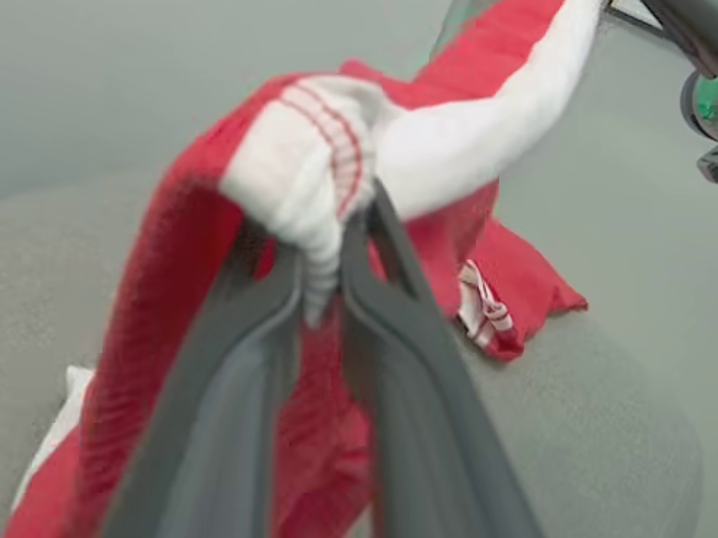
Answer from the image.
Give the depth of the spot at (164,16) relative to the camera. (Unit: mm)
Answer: Depth: 851 millimeters.
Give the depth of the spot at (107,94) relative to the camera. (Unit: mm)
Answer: Depth: 866 millimeters.
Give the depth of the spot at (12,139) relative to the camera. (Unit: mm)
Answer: Depth: 807 millimeters.
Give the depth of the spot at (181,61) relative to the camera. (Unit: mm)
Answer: Depth: 921 millimeters.
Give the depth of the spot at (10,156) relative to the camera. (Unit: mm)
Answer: Depth: 824 millimeters.
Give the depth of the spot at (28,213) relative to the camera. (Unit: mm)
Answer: Depth: 515 millimeters.
